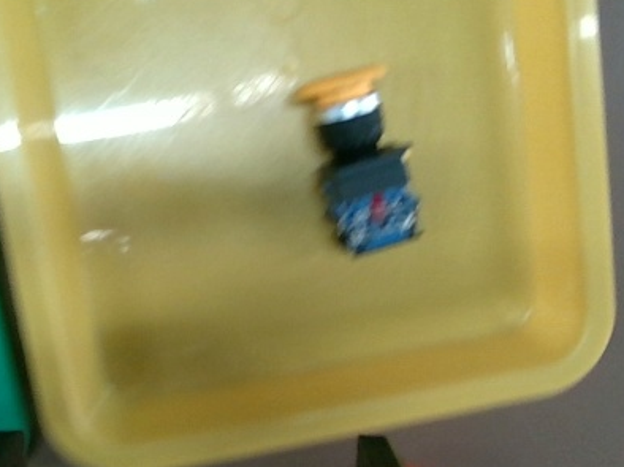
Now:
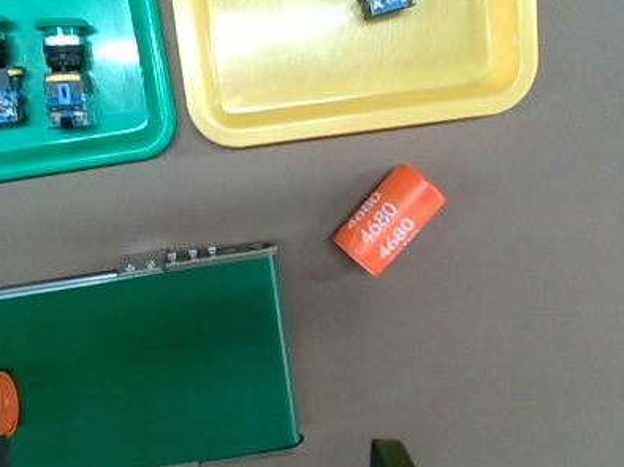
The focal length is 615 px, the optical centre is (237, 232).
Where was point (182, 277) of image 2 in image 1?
out of view
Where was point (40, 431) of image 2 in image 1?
out of view
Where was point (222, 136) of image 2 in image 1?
[106, 461]
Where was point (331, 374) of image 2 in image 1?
out of view
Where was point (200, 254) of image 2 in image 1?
out of view
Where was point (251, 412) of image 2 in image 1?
out of view
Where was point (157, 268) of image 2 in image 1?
out of view
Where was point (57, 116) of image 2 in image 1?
out of view
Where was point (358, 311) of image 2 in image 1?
out of view
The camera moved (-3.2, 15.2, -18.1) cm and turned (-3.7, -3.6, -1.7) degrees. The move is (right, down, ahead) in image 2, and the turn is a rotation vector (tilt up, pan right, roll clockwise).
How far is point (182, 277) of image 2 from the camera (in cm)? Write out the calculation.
In image 1: out of view, so can't triangulate
Estimated depth ≈ 43.5 cm
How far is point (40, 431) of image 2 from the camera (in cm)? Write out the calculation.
In image 1: out of view, so can't triangulate
Estimated depth ≈ 45.2 cm
